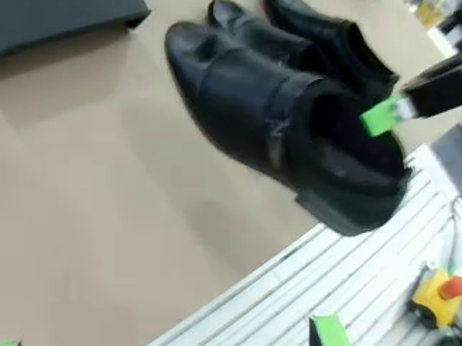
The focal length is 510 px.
width (the shoe located at 287,123) (mm): 94
the shoe located at 287,123 distance to camera (mm): 385
